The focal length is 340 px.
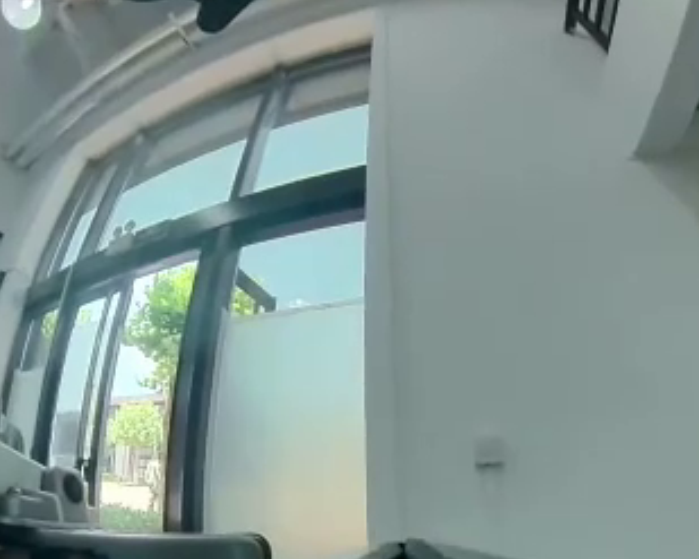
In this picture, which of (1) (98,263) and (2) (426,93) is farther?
(1) (98,263)

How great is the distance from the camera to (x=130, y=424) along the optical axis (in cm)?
171.7

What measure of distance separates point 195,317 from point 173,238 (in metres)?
0.689

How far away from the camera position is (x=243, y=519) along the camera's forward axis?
48.91 inches

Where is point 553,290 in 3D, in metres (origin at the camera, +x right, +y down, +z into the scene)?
(0.652, 0.009, 0.994)

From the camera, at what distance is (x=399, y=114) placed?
169.2 centimetres

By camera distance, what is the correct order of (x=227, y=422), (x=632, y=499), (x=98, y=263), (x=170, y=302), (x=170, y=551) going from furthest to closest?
(x=98, y=263), (x=170, y=302), (x=227, y=422), (x=632, y=499), (x=170, y=551)

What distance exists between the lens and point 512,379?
2.945 ft

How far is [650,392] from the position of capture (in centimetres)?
72.9

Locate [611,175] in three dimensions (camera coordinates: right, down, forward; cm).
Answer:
(100.9, -48.0, 115.3)

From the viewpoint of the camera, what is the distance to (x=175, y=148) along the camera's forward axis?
114.58 inches

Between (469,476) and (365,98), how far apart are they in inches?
92.98

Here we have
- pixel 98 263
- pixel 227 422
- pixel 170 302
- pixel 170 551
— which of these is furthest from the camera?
pixel 98 263

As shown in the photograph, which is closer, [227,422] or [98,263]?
[227,422]

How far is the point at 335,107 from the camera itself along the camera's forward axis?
7.817ft

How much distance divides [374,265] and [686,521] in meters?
1.319

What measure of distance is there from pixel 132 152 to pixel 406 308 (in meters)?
3.466

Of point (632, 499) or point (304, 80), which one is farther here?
point (304, 80)

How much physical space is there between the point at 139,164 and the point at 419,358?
128.10 inches

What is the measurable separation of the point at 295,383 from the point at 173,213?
1600 millimetres

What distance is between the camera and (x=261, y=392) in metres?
1.506

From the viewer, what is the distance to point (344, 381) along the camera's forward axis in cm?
138.2

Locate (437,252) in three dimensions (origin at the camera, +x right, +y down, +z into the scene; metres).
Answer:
(0.308, -0.103, 1.204)
